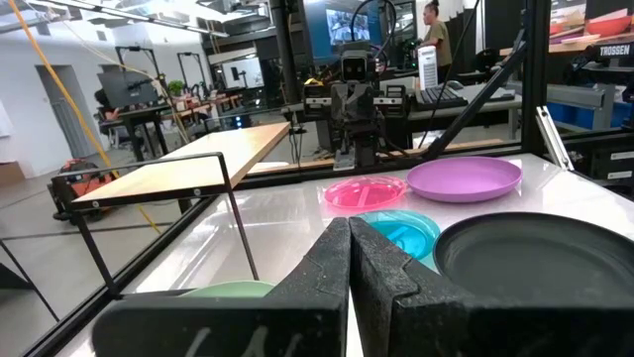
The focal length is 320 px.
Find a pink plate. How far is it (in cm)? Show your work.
Location: (364, 193)
Edge pixels: (325, 193), (403, 193)
Apparent size = 403 - 325 = 78 px
Real size ≈ 15.5 cm
Depth = focal length · real size / apparent size = 320 · 15.5 / 78 = 63.6 cm
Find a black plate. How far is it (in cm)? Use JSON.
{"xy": [529, 257], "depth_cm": 36.0}
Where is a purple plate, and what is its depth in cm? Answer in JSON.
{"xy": [472, 178], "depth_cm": 60.5}
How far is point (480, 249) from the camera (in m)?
0.388
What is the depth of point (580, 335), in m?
0.036
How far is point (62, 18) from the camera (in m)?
3.917
